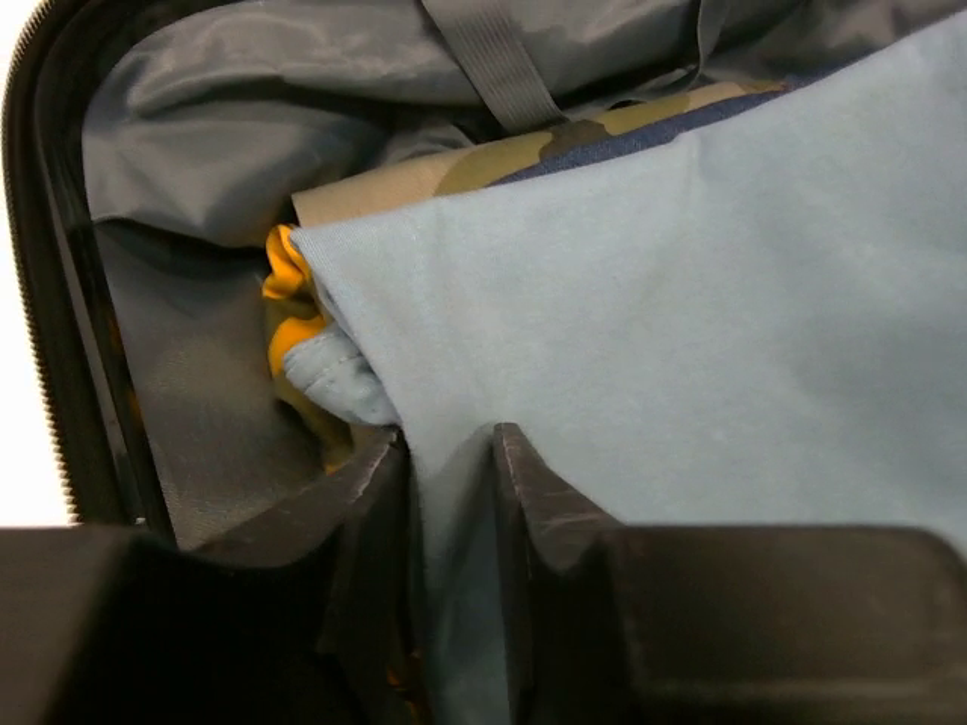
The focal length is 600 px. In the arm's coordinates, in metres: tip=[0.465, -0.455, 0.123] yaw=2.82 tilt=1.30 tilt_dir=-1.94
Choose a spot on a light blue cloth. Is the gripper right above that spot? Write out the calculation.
Light blue cloth: pixel (682, 301)
Spot straight below the gripper: (450, 434)
Error right in the picture ≈ 0.070 m
Error up in the picture ≈ 0.046 m
Picture right, in the arm's axes = (cos(yaw), sin(yaw)) = (cos(2.82), sin(2.82)) = (-0.949, 0.316)
Picture up, in the arm's axes = (-sin(yaw), cos(yaw)) = (-0.316, -0.949)
Move = error right × picture right + error up × picture up = 0.070 × (-0.949, 0.316) + 0.046 × (-0.316, -0.949) = (-0.081, -0.022) m
Goal = tip + move = (0.465, -0.455) + (-0.081, -0.022) = (0.384, -0.477) m
Distance to move = √((-0.081)² + (-0.022)²) = 0.084 m
Lined up (within 0.02 m)? 0.084 ≥ 0.02, so no
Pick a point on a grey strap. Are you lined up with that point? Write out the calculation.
Grey strap: pixel (491, 61)
Spot straight below the gripper: (450, 434)
Error right in the picture ≈ 0.014 m
Error up in the picture ≈ 0.146 m
Picture right, in the arm's axes = (cos(yaw), sin(yaw)) = (cos(2.82), sin(2.82)) = (-0.949, 0.316)
Picture up, in the arm's axes = (-sin(yaw), cos(yaw)) = (-0.316, -0.949)
Move = error right × picture right + error up × picture up = 0.014 × (-0.949, 0.316) + 0.146 × (-0.316, -0.949) = (-0.059, -0.134) m
Goal = tip + move = (0.465, -0.455) + (-0.059, -0.134) = (0.406, -0.589) m
Distance to move = √((-0.059)² + (-0.134)²) = 0.146 m
Lined up (within 0.02 m)? 0.146 ≥ 0.02, so no
